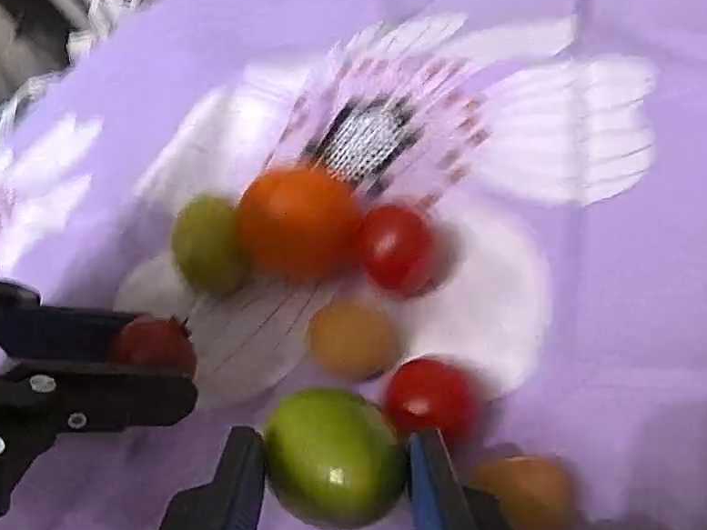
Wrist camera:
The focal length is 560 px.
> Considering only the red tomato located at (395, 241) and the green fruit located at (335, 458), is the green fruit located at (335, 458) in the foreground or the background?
the foreground
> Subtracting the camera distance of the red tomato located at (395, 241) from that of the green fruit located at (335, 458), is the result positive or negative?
negative
